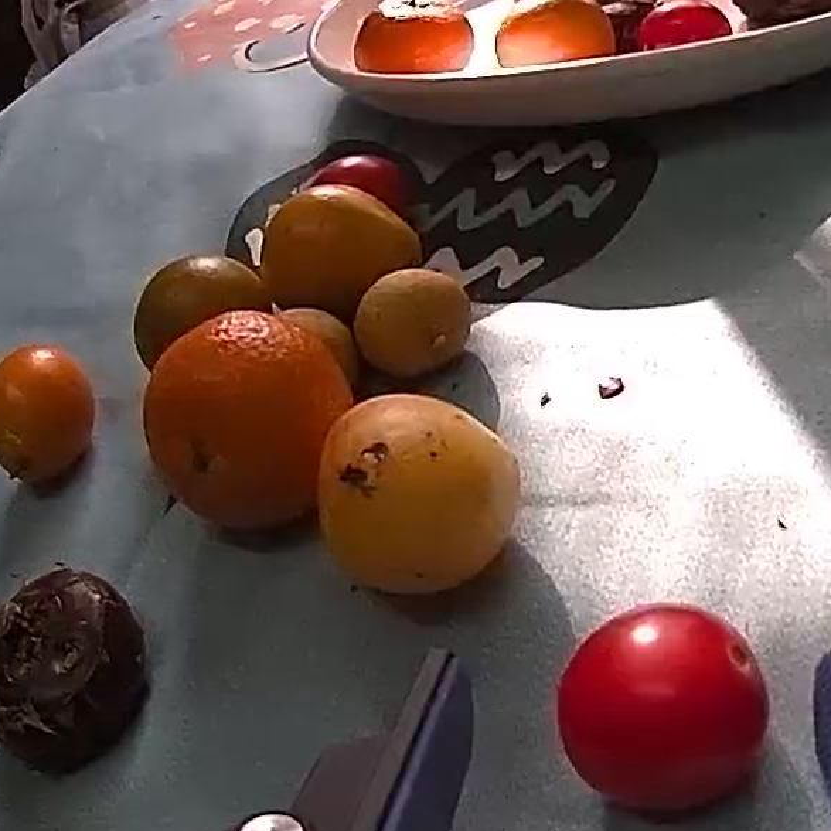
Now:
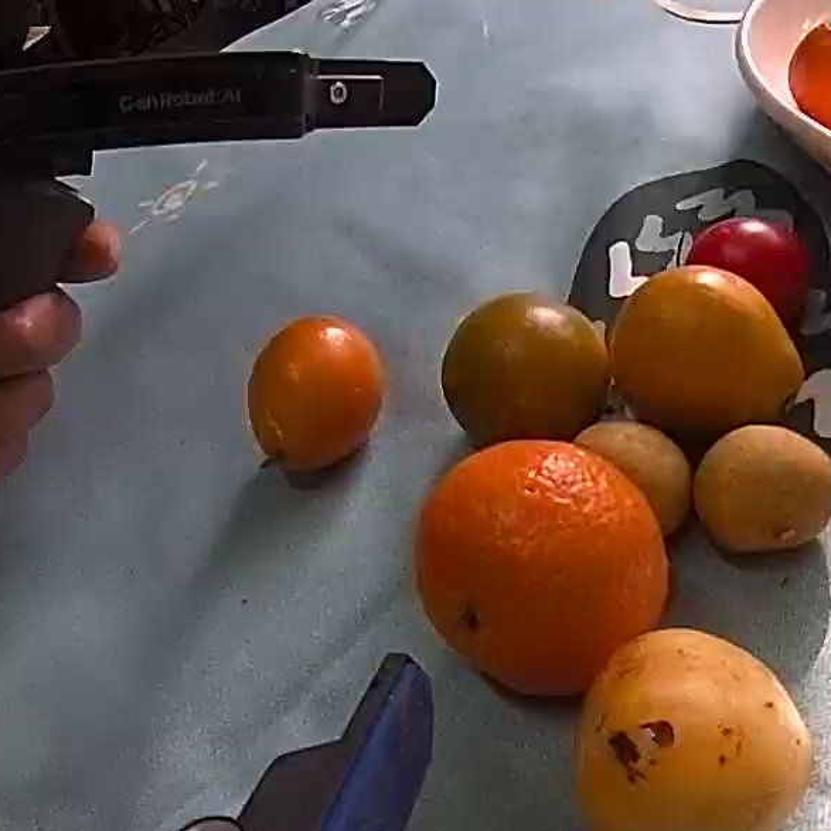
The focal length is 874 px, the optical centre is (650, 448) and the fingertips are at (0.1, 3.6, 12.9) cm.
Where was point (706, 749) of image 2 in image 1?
[417, 450]
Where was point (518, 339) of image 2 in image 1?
[188, 285]
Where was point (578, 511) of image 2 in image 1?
[267, 350]
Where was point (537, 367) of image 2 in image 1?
[209, 304]
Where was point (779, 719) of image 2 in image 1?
[470, 425]
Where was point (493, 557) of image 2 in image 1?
[207, 405]
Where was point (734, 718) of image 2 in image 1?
[432, 425]
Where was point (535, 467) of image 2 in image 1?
[224, 330]
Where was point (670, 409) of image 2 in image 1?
[322, 297]
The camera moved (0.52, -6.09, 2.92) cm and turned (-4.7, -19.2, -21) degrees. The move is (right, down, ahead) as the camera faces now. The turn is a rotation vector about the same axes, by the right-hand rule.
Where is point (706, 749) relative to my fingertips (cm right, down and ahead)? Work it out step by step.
In image 1: (417, 450)
Lens distortion: small
With the camera's turn undone = (417, 450) rotated by (4.7, 19.2, 21) degrees = (736, 351)
Disparity in y = 351 − 749 = -398 px
Pixels from centre = 351 − 448 = -97 px
Depth = (focal length × move down − pixels from centre × move ahead) / disparity = (874 × (-6.09) − (-97) × 2.92) / (-398) = (-5322.66 − (-283.24)) / (-398) = -5039.42 / (-398) = 12.7 cm
Right of the camera ≈ 0.9 cm
Down from the camera ≈ 4.6 cm
From the fingertips = (right, down, depth) − fingertips = (0.9, 4.6, 12.7) − (0.1, 3.6, 12.9) = (0.8, 1.0, -0.2) cm
Would the fingertips close on that exact spot? yes
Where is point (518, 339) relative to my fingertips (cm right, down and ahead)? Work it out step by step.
In image 1: (188, 285)
Lens distortion: too large to triangulate
Estimated depth ≈ 18.5 cm
Right of the camera = (x − centre x) × depth / focal length = (518 − 650) × 18.5 / 874 = -2.8 cm
Down from the camera = (y − centre y) × depth / focal length = (339 − 448) × 18.5 / 874 = -2.3 cm
From the fingertips = (right, down, depth) − fingertips = (-2.8, -2.3, 18.5) − (0.1, 3.6, 12.9) = (-2.9, -5.9, 5.6) cm
Would the fingertips close on that exact spot? no
